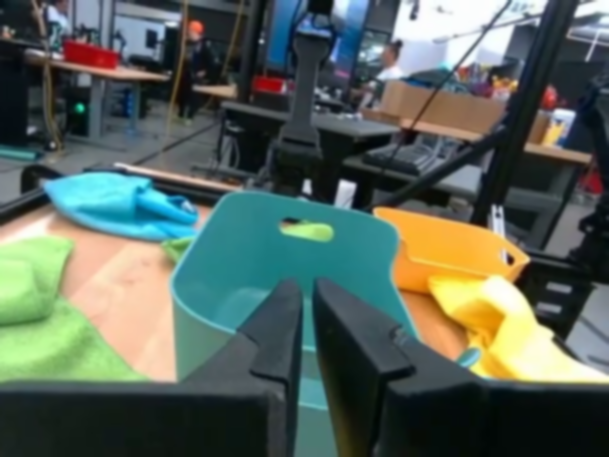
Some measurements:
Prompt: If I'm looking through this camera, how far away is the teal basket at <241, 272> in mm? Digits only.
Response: 463

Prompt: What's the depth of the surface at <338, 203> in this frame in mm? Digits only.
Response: 1265

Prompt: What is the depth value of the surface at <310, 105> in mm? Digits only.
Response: 768

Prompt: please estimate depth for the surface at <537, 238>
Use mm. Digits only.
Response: 3109

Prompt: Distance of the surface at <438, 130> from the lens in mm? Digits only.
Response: 2477

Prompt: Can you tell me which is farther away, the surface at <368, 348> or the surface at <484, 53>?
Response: surface at <484, 53>

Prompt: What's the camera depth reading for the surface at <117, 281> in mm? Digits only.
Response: 449

